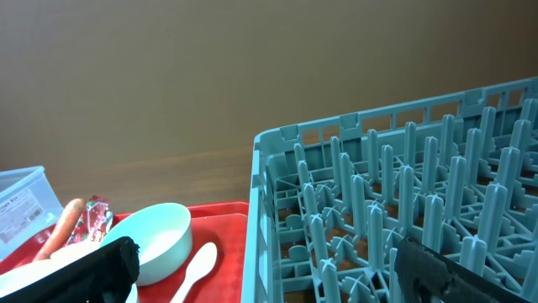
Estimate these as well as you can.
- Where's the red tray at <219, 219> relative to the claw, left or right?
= left
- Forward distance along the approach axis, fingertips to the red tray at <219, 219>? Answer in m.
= 0.265
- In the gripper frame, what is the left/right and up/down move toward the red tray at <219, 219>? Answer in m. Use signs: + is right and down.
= [-0.073, 0.198]
